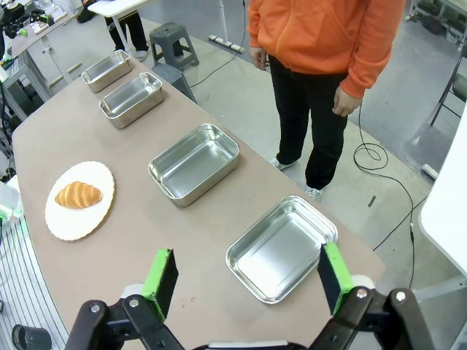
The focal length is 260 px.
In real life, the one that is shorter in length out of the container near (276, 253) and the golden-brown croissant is the golden-brown croissant.
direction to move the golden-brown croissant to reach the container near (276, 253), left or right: right
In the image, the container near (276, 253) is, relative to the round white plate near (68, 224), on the right.
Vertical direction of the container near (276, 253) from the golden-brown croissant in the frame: down
